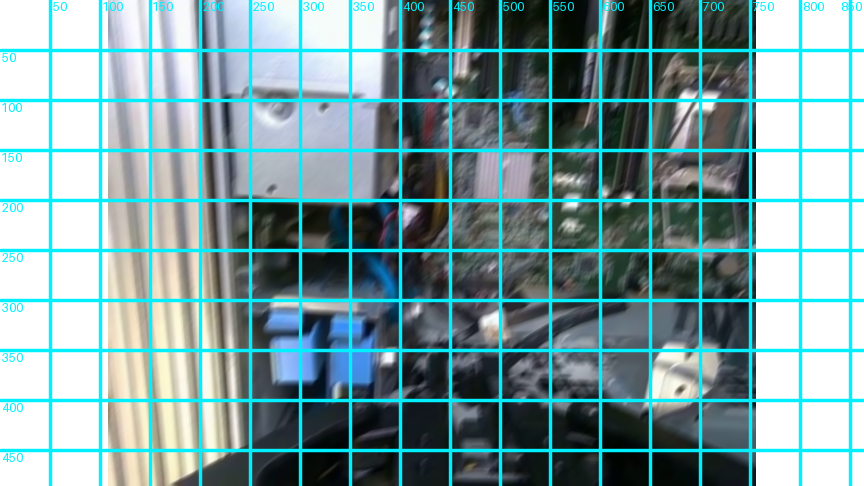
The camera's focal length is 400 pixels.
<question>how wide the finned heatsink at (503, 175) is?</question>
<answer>roughly 44 millimeters</answer>
